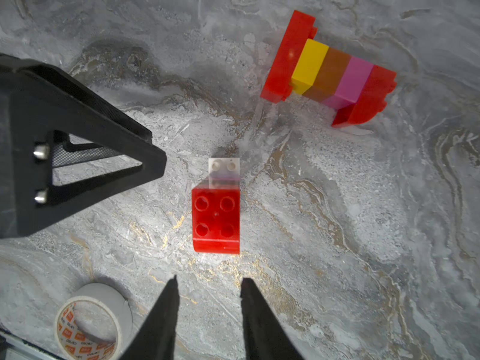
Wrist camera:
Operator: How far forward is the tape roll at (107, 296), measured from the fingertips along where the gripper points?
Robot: About 9.4 centimetres.
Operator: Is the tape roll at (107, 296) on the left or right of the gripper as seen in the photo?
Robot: Left.
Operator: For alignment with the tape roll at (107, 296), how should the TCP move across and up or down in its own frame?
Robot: Left 12.8 centimetres and down 14.2 centimetres.
